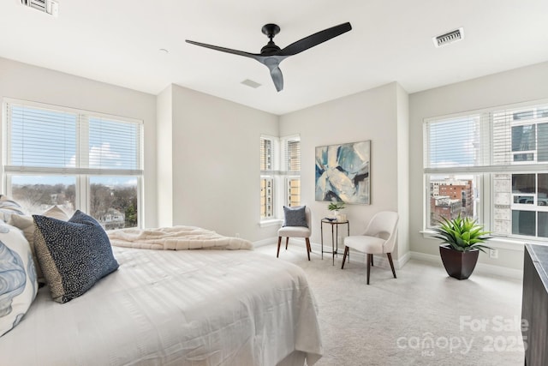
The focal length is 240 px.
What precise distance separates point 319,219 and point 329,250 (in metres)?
0.59

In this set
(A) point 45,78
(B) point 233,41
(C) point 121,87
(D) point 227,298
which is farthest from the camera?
(C) point 121,87

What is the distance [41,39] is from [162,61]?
113cm

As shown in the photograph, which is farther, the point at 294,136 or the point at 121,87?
the point at 294,136

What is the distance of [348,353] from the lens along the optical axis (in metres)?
1.80

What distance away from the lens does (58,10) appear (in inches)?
82.2

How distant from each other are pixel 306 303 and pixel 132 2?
2728 mm

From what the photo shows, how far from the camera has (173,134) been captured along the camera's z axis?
363cm

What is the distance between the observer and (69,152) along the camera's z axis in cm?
326

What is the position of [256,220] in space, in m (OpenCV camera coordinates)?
(-0.35, 0.76, 4.81)

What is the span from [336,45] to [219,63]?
4.69 feet

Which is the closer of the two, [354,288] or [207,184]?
[354,288]

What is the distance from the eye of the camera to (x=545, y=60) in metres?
2.99

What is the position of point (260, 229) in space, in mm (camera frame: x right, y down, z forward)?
(-272, 948, 4898)

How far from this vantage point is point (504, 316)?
7.39 feet

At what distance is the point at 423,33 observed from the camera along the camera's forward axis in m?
2.42

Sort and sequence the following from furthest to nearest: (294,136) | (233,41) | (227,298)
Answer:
(294,136) > (233,41) > (227,298)

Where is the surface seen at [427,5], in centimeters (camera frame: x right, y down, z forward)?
(132, -152, 205)

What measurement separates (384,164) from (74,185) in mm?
4496

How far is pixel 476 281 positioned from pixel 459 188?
1374mm

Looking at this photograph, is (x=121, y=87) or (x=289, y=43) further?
(x=121, y=87)

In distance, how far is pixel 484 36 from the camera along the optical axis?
2475mm

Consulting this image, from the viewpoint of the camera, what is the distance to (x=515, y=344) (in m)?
1.90
